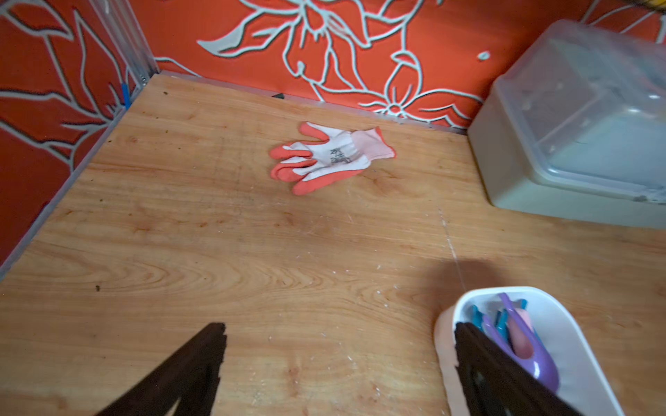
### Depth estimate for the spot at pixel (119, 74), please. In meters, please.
About 0.422 meters

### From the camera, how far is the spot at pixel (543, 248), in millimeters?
About 399 millimeters

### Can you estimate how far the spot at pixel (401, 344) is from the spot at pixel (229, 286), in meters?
About 0.223 meters

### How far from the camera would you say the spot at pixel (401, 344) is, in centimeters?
About 28.9 centimeters

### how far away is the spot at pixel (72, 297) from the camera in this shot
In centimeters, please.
About 25.4 centimeters

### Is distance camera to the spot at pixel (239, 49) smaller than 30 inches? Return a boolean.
True

